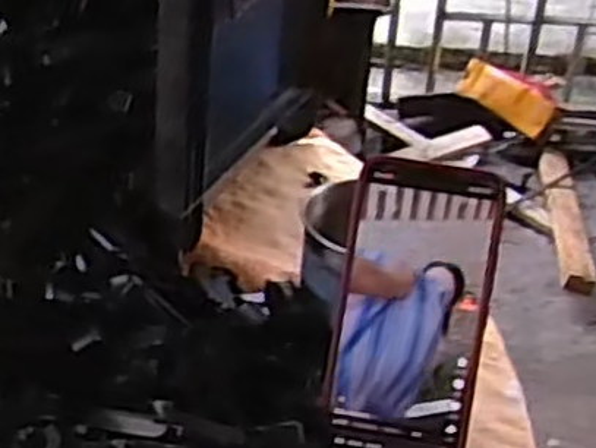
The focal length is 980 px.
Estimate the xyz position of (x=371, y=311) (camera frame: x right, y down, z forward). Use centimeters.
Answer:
(3.9, 4.6, 51.5)

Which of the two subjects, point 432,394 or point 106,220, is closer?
point 432,394

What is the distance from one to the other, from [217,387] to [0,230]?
0.15m

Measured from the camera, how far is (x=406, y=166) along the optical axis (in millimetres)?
520

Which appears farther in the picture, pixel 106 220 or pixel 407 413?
pixel 106 220

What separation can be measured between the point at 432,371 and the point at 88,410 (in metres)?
0.18

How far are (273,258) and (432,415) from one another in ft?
0.65

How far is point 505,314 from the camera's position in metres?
2.11

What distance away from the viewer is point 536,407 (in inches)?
73.49

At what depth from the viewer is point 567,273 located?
2.17 m

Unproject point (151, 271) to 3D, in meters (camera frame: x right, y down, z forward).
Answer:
(-0.079, 0.026, 0.531)

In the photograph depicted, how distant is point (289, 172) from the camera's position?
2.593ft

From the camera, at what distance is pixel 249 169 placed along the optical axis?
0.79 m

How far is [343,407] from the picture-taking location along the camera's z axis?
50.9 centimetres

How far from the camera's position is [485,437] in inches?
21.12

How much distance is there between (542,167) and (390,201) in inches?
91.89

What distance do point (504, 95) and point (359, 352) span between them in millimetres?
2384

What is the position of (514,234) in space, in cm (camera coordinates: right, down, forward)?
(54.7, 3.0, 249.5)

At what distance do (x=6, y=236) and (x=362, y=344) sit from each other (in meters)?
0.20

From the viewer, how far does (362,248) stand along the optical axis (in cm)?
51.8
